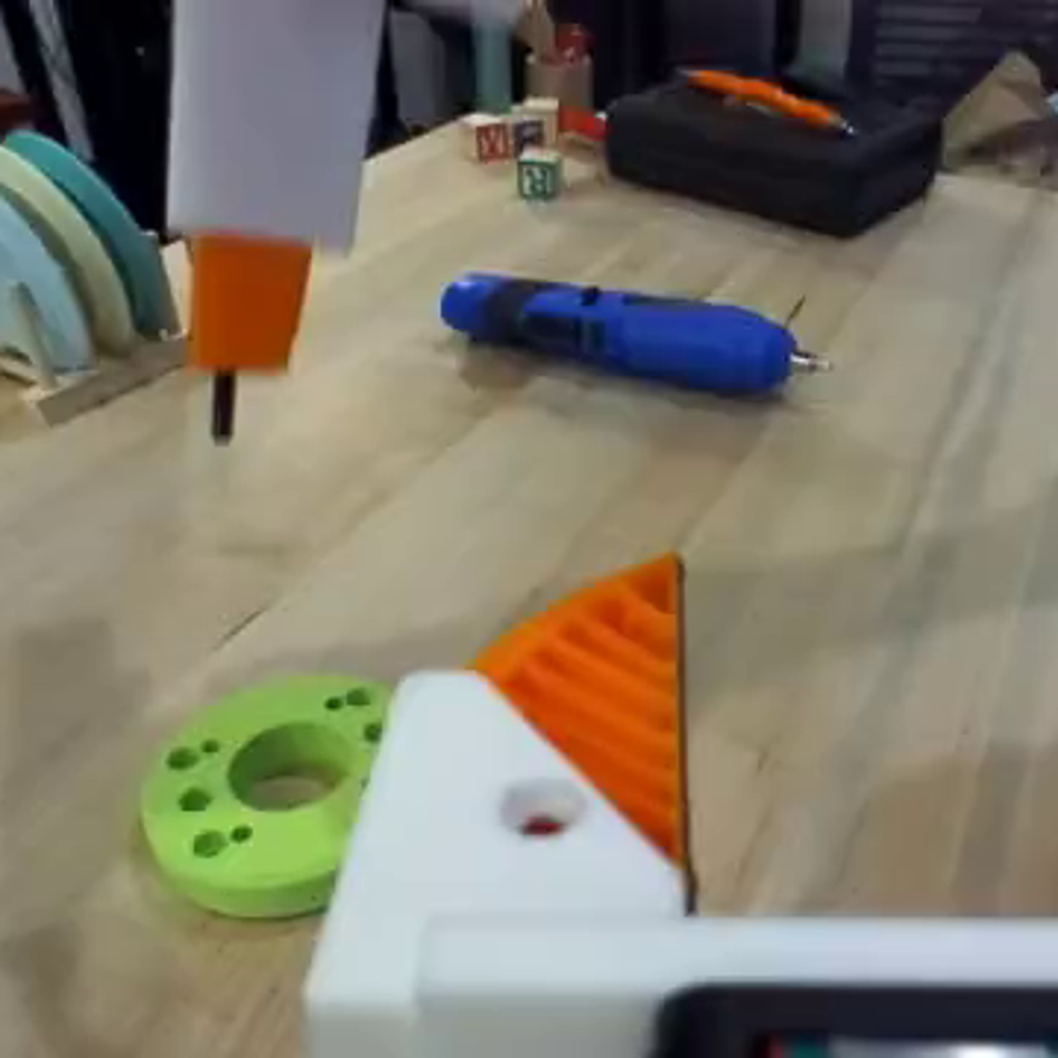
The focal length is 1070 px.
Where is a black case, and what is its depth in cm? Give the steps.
Pixel: (777, 148)
Opposite edges: (605, 136), (932, 173)
Span in pixels = √((932 − 605)² + (173 − 136)²) = 329 px
Real span ≈ 26.8 cm
Distance from the camera = focal length × real span ÷ span in pixels = 1070 × 26.8 ÷ 329 = 87.2 cm
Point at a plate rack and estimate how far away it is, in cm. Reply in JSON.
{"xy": [60, 392], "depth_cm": 54.2}
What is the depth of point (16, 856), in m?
0.33
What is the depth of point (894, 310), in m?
0.70
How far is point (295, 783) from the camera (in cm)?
36.0
